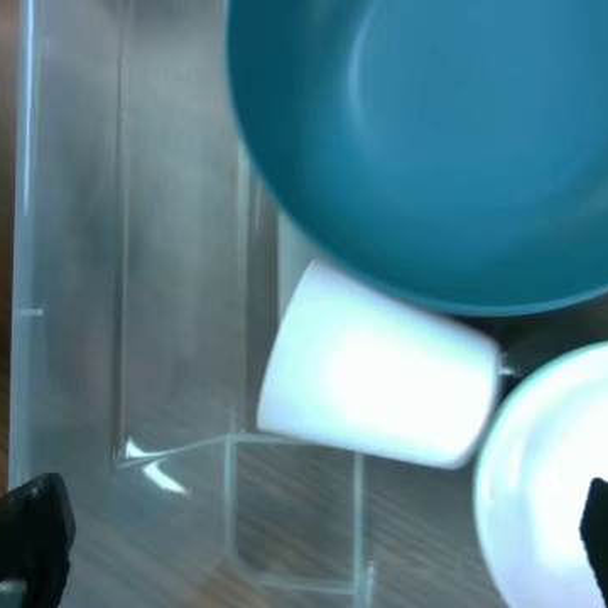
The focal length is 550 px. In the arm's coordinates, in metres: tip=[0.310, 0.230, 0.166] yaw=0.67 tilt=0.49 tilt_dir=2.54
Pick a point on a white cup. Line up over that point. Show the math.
White cup: at (382, 377)
Going straight down, the gripper lands at: (389, 408)
Error right in the picture ≈ -0.003 m
Error up in the picture ≈ 0.011 m
Picture right, in the arm's axes = (cos(yaw), sin(yaw)) = (cos(0.67), sin(0.67)) = (0.784, 0.621)
Picture up, in the arm's axes = (-sin(yaw), cos(yaw)) = (-0.621, 0.784)
Move = error right * picture right + error up * picture up = -0.003 * (0.784, 0.621) + 0.011 * (-0.621, 0.784) = (-0.009, 0.007) m
Goal = tip + move = (0.310, 0.230) + (-0.009, 0.007) = (0.301, 0.237) m
Distance to move = sqrt((-0.009)^2 + 0.007^2) = 0.011 m
Already lined up (within 0.02 m)? 0.011 < 0.02, so yes
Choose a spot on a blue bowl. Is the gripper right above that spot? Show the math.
Blue bowl: at (509, 144)
Going straight down, the gripper lands at: (389, 408)
Error right in the picture ≈ 0.049 m
Error up in the picture ≈ 0.110 m
Picture right, in the arm's axes = (cos(yaw), sin(yaw)) = (cos(0.67), sin(0.67)) = (0.784, 0.621)
Picture up, in the arm's axes = (-sin(yaw), cos(yaw)) = (-0.621, 0.784)
Move = error right * picture right + error up * picture up = 0.049 * (0.784, 0.621) + 0.110 * (-0.621, 0.784) = (-0.030, 0.117) m
Goal = tip + move = (0.310, 0.230) + (-0.030, 0.117) = (0.280, 0.347) m
Distance to move = sqrt((-0.030)^2 + 0.117^2) = 0.121 m
Lined up (within 0.02 m)? 0.121 >= 0.02, so no
